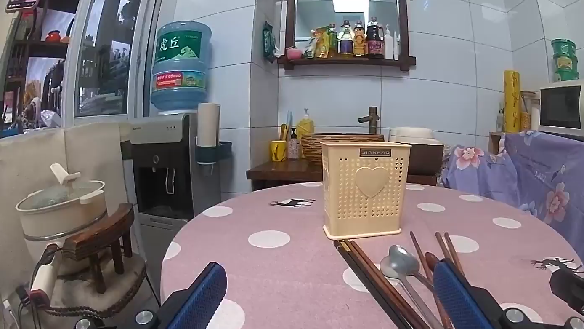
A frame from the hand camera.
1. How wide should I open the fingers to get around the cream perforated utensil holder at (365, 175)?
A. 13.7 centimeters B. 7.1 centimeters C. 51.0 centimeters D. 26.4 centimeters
A
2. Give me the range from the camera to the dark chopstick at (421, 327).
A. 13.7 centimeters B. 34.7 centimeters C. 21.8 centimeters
C
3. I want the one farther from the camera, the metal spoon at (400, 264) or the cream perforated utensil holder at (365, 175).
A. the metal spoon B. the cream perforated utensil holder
B
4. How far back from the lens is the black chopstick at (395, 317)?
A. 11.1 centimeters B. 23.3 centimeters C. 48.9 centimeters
B
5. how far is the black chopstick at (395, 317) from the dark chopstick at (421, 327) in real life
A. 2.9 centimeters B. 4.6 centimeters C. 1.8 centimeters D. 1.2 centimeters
A
